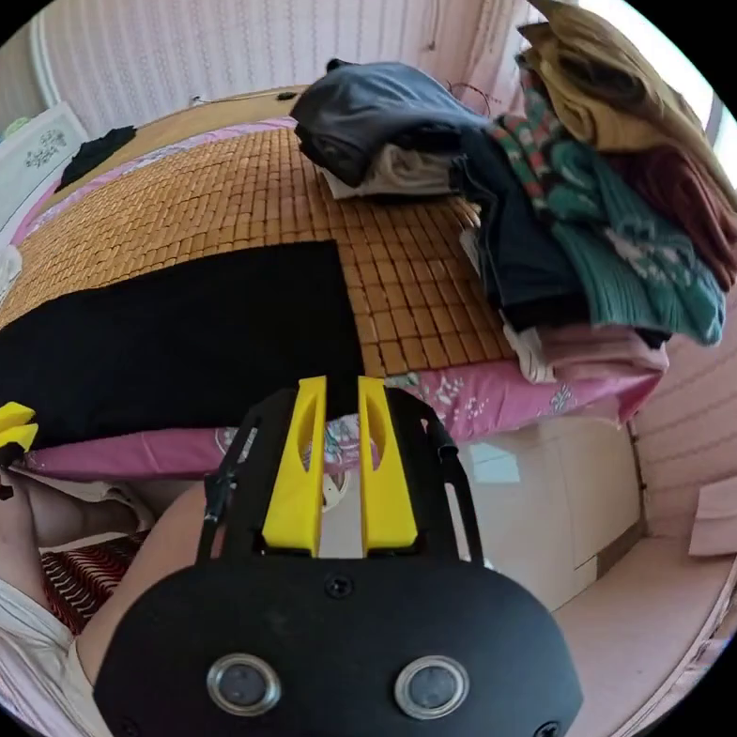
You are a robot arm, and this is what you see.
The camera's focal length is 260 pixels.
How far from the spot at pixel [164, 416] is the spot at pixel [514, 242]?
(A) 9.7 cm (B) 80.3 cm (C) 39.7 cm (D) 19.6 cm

C

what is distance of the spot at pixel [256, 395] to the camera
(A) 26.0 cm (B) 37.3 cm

A

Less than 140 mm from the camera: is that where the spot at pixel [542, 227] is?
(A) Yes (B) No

B

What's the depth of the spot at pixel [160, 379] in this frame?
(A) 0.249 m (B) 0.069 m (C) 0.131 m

A

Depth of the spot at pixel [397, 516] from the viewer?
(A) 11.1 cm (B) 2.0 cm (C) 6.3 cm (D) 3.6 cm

C

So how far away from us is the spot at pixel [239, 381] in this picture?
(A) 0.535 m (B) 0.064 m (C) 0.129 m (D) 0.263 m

D

